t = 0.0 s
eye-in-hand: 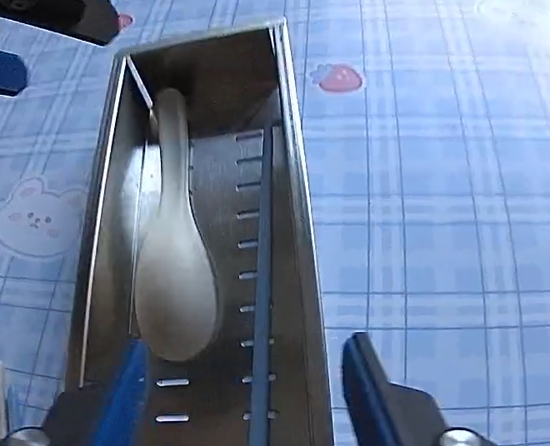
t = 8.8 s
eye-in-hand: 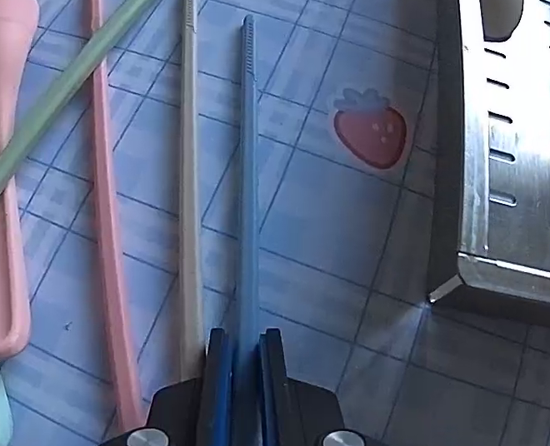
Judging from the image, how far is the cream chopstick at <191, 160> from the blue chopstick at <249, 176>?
1.8 centimeters

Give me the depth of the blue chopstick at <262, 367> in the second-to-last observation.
20.8 centimeters

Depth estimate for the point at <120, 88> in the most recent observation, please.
16.0 centimeters

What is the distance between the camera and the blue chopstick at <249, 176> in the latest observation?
15.1 centimeters

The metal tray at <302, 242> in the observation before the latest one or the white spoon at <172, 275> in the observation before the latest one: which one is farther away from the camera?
the white spoon

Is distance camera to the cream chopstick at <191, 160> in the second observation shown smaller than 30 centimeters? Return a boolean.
true

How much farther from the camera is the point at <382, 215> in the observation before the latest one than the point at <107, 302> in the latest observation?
10.7 centimeters

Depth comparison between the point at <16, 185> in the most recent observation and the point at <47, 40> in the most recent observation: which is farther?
the point at <47, 40> in the most recent observation

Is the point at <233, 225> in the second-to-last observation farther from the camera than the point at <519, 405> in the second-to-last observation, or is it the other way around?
the point at <233, 225> in the second-to-last observation

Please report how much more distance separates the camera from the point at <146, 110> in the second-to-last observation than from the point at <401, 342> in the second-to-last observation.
7.4 centimeters

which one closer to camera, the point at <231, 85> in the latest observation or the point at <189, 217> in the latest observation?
the point at <189, 217> in the latest observation

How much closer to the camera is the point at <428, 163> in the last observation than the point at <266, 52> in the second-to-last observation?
11.2 centimeters

